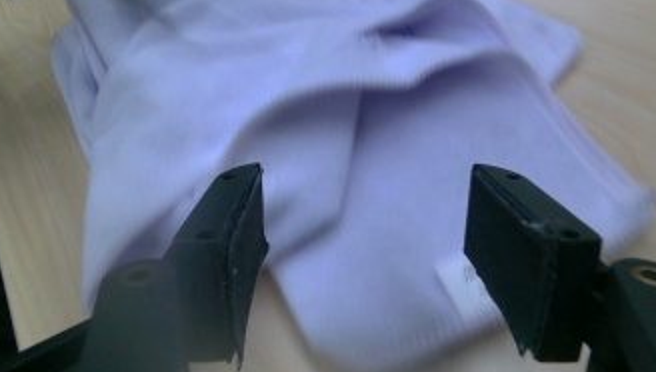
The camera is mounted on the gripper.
The surface at (445, 157) is how far from the camera (mm)? Roughly is fine.
212
please estimate depth for the surface at (31, 299)
(in mm) Roughly is fine.
211
depth of the surface at (317, 117)
(in mm) Roughly is fine.
224
Please report the distance between the lens and the surface at (591, 27). (in mm) Roughly is fine.
246
Depth difference? the surface at (357, 169) vs. the surface at (525, 337). (in mm) Roughly is fine.
139
Please tell me the depth of the surface at (29, 237) as seen from the camera. (in mm) Roughly is fine.
235
